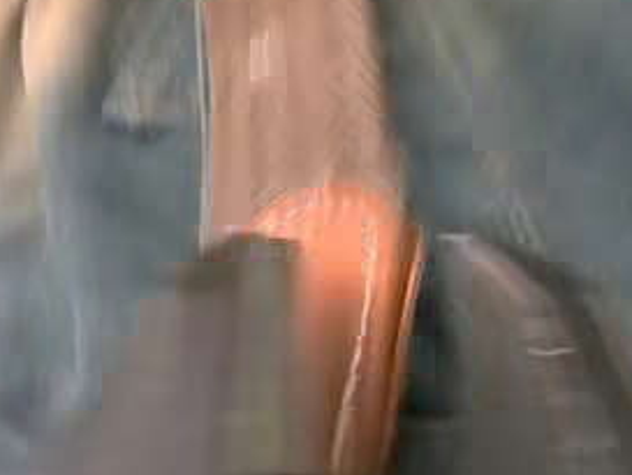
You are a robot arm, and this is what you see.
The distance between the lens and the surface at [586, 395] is 69 millimeters.
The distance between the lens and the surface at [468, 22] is 153 millimeters.
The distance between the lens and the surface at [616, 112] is 142 millimeters.
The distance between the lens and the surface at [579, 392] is 69 millimeters.
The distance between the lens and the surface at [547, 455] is 68 millimeters.
